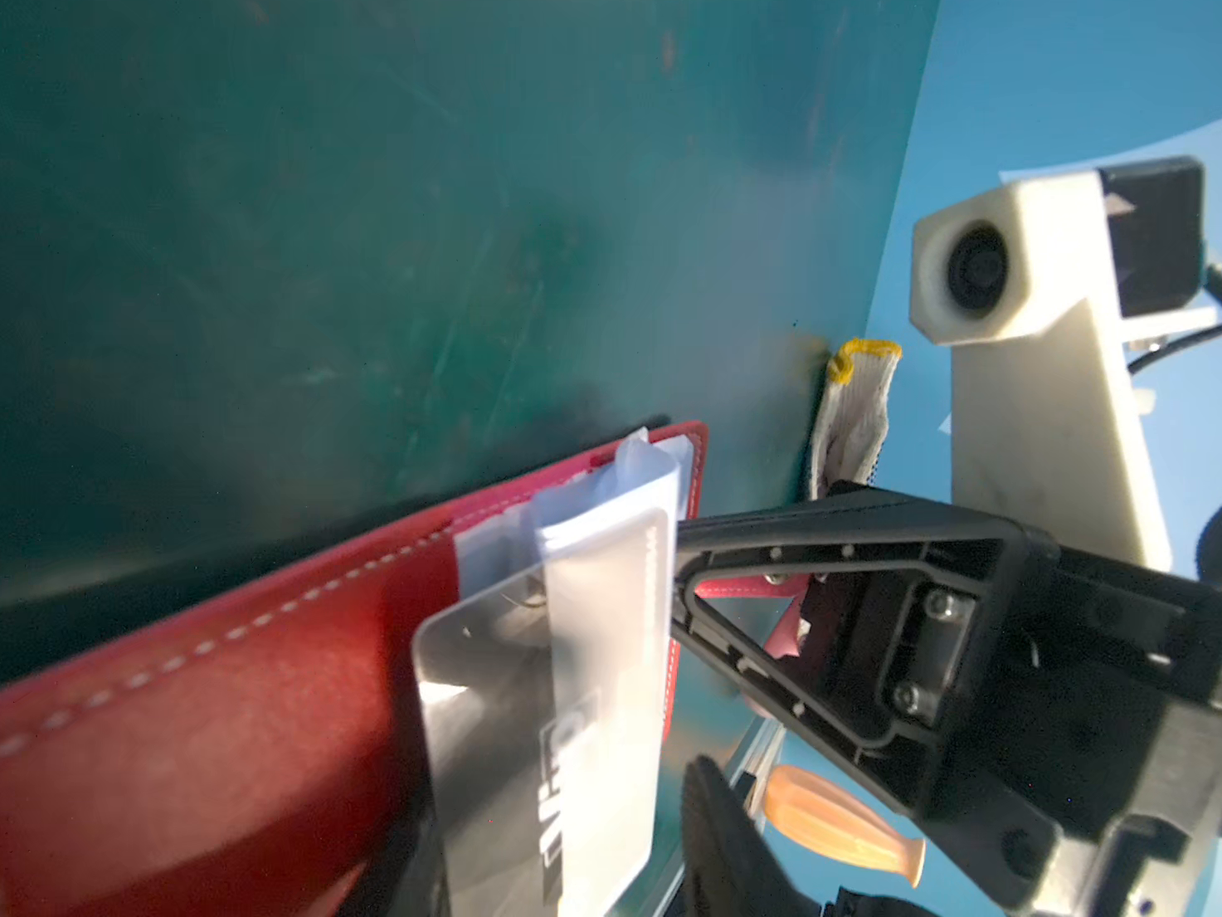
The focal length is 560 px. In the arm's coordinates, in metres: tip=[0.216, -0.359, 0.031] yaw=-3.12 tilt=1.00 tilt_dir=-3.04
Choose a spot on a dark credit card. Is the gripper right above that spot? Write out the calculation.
Dark credit card: pixel (492, 698)
Spot straight below the gripper: (531, 743)
Gap right in the picture ~ -0.006 m
Gap up in the picture ~ 0.014 m
Picture right, in the arm's axes = (cos(yaw), sin(yaw)) = (cos(-3.12), sin(-3.12)) = (-1.000, -0.022)
Picture up, in the arm's axes = (-sin(yaw), cos(yaw)) = (0.022, -1.000)
Move = gap right * picture right + gap up * picture up = -0.006 * (-1.000, -0.022) + 0.014 * (0.022, -1.000) = (0.006, -0.014) m
New position = tip + move = (0.216, -0.359) + (0.006, -0.014) = (0.222, -0.373) m
Length of the move = sqrt(0.006**2 + (-0.014)**2) = 0.015 m
Lined up (within 0.02 m)? 0.015 < 0.02, so yes
